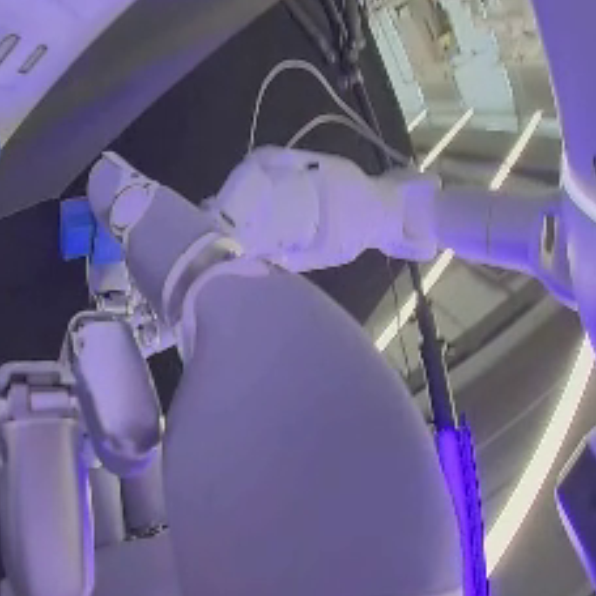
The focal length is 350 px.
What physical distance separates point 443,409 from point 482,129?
3.539 m

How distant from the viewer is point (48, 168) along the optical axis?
435mm

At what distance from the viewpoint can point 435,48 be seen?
2.792m

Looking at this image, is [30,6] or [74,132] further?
[74,132]

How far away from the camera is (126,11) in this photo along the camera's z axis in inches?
9.65

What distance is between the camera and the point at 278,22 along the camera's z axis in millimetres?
661

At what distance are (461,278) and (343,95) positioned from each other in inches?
114.10

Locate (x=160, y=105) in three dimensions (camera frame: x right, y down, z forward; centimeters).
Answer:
(-25.9, -31.9, 63.8)

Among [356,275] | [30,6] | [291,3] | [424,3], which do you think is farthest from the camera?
[424,3]

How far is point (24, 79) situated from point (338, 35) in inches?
25.84

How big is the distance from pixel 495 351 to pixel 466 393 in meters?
0.385

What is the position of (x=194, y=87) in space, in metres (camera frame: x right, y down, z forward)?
(-0.189, -0.345, 0.647)

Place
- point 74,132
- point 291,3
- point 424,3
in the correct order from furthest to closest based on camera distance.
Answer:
point 424,3
point 291,3
point 74,132

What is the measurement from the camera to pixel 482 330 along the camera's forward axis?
9.673 ft

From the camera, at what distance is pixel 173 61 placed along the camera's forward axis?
494 mm

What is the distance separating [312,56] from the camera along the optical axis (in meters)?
0.707

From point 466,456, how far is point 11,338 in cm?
108.4

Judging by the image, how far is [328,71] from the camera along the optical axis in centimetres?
72.4

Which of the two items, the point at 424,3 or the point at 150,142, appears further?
the point at 424,3

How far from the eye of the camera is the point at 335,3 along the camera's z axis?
0.677 m

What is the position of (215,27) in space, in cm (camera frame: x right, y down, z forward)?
(-10.7, -34.6, 49.2)

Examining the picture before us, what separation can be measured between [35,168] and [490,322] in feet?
10.810

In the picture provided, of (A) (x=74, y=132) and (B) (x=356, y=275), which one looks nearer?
(A) (x=74, y=132)
